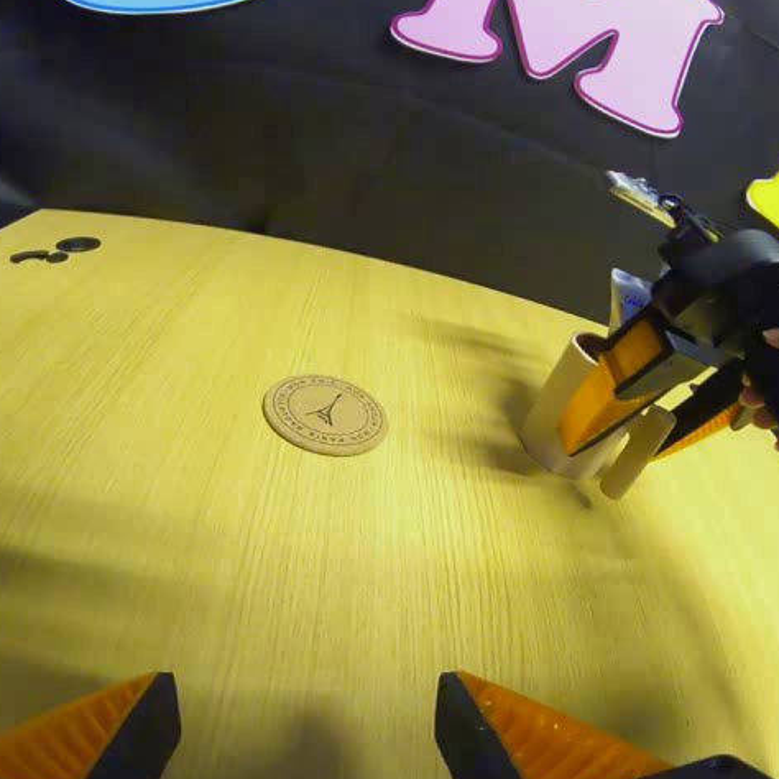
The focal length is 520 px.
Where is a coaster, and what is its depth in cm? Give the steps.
Pixel: (327, 418)
Edge pixels: (265, 414), (385, 414)
Size in pixels = 385 - 265 = 120 px
Real size ≈ 9.2 cm
Depth = focal length * real size / size in pixels = 520 * 9.2 / 120 = 39.9 cm
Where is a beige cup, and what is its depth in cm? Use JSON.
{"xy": [635, 437], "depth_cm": 31.5}
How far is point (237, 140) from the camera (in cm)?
52.6
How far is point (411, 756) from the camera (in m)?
0.20
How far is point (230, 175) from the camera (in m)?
0.57
